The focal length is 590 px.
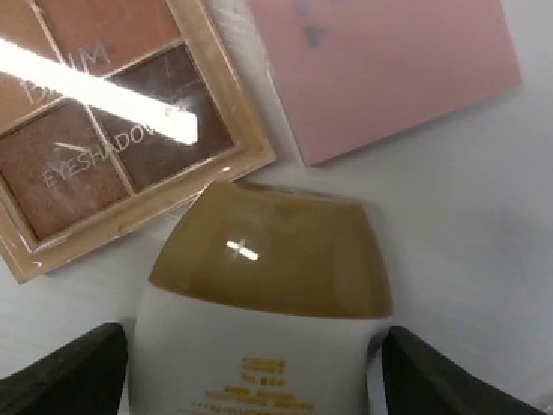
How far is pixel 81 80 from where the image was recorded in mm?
135

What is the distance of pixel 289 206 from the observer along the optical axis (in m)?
0.127

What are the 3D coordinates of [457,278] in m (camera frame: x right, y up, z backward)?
(0.046, -0.018, -0.147)

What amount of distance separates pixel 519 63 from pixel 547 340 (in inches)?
2.75

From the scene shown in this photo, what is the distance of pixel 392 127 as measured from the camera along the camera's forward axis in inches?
5.39

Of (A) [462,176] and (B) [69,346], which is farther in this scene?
(A) [462,176]

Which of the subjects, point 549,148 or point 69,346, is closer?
point 69,346

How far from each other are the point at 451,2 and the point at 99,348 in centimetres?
10.7

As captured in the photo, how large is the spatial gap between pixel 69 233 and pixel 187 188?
1.19 inches

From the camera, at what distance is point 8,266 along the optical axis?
142mm

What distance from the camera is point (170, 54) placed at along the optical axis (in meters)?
0.135

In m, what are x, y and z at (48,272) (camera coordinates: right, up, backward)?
(-0.056, -0.016, -0.145)

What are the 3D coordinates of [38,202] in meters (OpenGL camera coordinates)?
(-0.056, 0.001, -0.139)

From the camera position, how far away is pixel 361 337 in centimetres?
12.8

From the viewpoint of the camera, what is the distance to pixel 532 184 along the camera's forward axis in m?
0.145

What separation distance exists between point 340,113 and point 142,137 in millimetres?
46

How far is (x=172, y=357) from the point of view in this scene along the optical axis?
127 millimetres

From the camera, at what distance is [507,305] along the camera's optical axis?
0.488 ft
